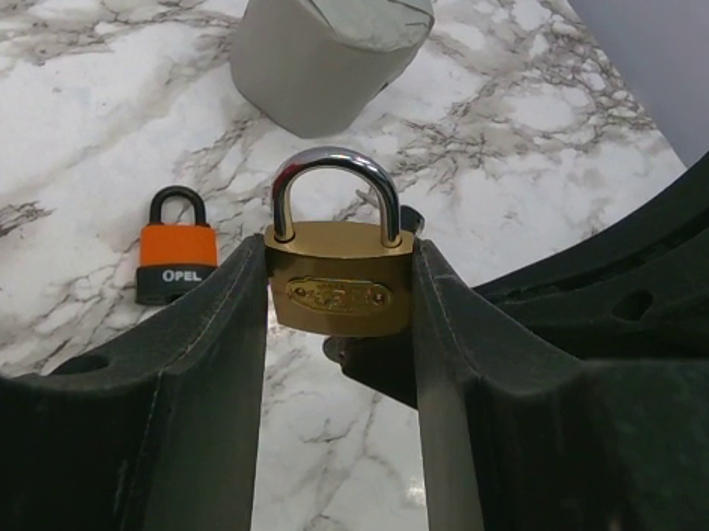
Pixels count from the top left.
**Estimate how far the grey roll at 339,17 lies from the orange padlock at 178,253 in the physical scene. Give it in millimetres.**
159 mm

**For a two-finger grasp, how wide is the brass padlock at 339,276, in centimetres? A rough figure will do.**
4 cm

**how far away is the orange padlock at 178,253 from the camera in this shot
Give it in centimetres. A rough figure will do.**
33 cm

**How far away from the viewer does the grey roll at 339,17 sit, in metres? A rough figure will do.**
0.33 m

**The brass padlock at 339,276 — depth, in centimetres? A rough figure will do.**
14 cm

